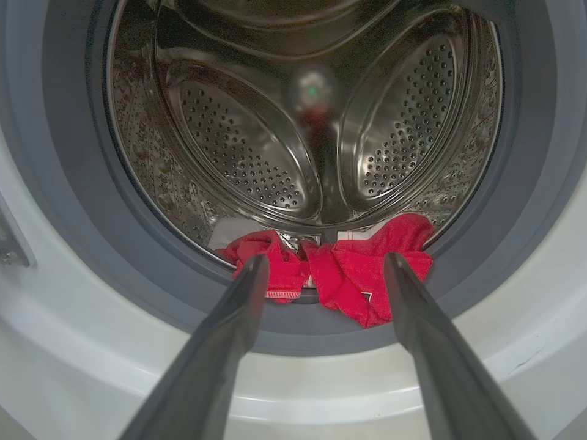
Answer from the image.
For this image, determine the depth of the clothes seen at [356, 285].
A: 39cm B: 26cm C: 17cm
B
The grey rubber seal seen at [56, 184] — depth?
A: 11cm B: 18cm
B
What's the distance to the spot at [536, 195] from the camera position?
A: 25cm B: 16cm
B
Which has the larger depth value, the spot at [75, 16] or the spot at [370, 94]?
A: the spot at [75, 16] B: the spot at [370, 94]
B
